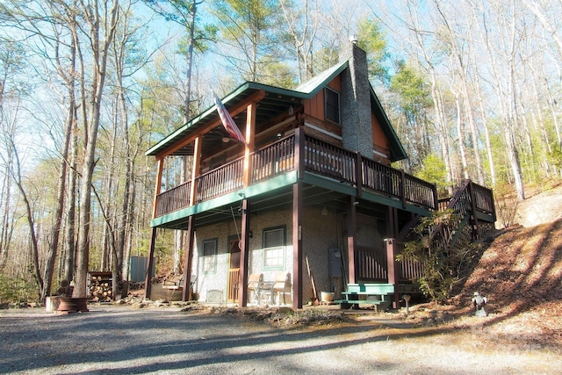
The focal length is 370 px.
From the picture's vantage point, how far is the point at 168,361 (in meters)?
4.36

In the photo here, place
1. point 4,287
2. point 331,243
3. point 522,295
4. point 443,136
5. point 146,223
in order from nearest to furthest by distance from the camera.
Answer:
point 522,295
point 331,243
point 4,287
point 443,136
point 146,223

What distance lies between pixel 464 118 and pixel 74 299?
2831cm

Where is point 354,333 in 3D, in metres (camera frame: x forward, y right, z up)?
(5.91, 1.18, -2.34)

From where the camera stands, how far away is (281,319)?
6.82m

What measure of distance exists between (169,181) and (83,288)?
2599cm

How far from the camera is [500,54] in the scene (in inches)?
699

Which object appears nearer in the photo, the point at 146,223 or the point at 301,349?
the point at 301,349

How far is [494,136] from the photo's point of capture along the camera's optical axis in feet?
102

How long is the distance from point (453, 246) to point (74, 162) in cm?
1521

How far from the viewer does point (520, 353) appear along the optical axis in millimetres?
4652

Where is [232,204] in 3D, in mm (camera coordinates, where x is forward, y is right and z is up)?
(10883, -1441, -493)

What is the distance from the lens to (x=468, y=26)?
1897 centimetres

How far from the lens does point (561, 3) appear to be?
1101 cm

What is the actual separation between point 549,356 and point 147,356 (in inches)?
194

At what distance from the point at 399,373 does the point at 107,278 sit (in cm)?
1411

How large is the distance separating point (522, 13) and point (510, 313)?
1628 cm

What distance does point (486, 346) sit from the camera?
5.03 metres

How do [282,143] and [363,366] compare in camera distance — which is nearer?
[363,366]

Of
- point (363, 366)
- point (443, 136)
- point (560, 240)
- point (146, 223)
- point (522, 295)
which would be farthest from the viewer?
point (146, 223)

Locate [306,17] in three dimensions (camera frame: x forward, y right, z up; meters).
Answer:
(24.67, 1.68, 11.42)

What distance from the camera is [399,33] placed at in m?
22.5
